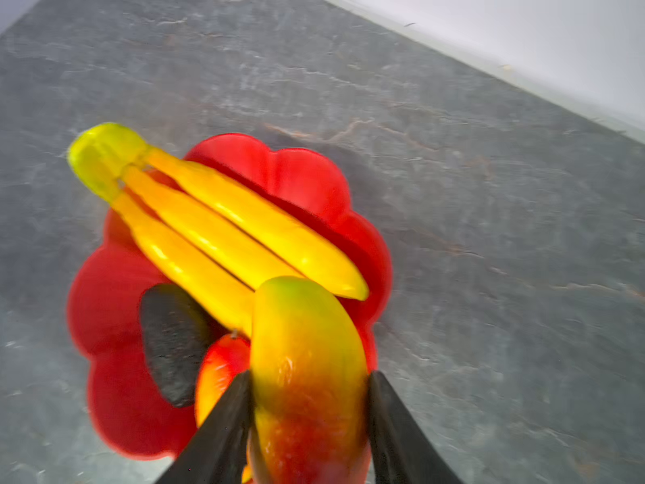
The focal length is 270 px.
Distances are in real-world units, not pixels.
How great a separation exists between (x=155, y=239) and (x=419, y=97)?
1.023 ft

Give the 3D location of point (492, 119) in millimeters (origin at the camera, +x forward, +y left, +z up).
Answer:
(313, -189, 128)

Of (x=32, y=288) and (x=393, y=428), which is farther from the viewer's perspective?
(x=32, y=288)

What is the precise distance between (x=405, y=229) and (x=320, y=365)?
21.5cm

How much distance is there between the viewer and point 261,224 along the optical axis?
0.224 meters

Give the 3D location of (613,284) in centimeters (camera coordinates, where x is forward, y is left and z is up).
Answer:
(26.9, -26.7, -3.6)

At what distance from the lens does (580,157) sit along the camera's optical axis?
0.303 metres

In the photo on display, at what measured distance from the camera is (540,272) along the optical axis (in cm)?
27.0

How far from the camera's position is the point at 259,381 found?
88mm

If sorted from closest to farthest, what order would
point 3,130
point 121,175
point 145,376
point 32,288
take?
point 121,175, point 145,376, point 32,288, point 3,130

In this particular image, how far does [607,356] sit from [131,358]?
40.4 centimetres

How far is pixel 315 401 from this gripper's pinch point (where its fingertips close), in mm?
14

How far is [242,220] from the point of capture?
0.225m

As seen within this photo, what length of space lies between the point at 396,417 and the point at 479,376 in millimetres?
217

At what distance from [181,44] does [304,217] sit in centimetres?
29.2

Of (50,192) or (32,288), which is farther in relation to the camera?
(50,192)

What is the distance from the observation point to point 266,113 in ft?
1.024

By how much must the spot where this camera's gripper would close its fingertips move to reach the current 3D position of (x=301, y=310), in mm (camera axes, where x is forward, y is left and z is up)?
(2, 1, 25)

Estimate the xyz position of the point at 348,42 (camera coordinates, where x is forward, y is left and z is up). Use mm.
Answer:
(340, -33, 237)

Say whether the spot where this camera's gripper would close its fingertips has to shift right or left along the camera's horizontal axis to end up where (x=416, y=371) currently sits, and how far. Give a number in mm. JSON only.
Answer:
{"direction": "right", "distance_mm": 88}

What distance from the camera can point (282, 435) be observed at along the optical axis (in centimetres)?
8.0

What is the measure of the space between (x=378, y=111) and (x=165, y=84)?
0.264 m

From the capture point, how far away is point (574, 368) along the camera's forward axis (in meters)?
0.250

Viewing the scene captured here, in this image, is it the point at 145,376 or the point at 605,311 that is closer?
the point at 145,376

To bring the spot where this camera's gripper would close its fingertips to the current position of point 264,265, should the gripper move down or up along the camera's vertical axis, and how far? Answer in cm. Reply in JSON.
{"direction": "up", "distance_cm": 3.1}

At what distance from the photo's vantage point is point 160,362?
0.197 m

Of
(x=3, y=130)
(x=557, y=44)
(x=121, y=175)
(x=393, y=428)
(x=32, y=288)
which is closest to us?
(x=393, y=428)
